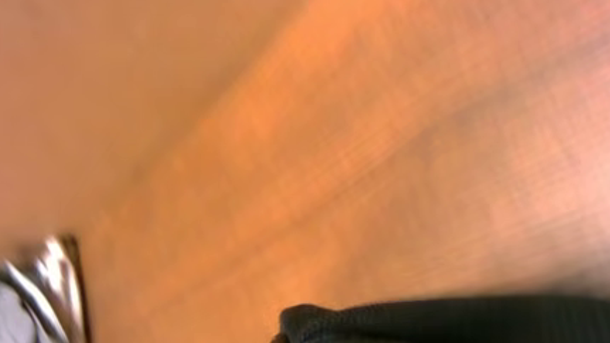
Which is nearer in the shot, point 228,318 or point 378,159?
point 378,159

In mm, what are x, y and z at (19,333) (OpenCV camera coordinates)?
(-355, 202, 558)

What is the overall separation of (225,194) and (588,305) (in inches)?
11.31

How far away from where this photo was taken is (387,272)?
26.9cm

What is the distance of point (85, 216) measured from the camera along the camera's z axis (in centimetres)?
59.7

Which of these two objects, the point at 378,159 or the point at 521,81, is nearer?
the point at 521,81

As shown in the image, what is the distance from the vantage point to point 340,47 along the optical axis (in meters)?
0.328

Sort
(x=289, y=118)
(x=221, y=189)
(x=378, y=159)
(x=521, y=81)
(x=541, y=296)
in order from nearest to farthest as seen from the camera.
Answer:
(x=541, y=296), (x=521, y=81), (x=378, y=159), (x=289, y=118), (x=221, y=189)

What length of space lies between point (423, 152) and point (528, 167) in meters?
0.060

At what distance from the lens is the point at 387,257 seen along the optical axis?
27.0 centimetres

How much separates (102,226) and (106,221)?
0.052 ft

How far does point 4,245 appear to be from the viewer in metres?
0.613

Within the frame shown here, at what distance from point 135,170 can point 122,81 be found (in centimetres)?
15.7

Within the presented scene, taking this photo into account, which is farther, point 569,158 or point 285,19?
point 285,19

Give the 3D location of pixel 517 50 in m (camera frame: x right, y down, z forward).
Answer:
(0.107, -0.061, 0.233)

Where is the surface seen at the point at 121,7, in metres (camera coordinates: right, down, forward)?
(-0.128, -0.114, 0.323)

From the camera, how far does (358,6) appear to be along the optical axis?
0.320m

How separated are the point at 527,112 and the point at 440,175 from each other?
0.054m

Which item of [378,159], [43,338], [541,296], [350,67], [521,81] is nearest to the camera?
[541,296]

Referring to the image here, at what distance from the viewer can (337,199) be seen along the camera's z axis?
306 mm

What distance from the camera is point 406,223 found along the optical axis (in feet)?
0.867

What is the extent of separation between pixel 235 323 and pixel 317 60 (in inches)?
8.50

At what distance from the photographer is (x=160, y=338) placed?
17.71 inches
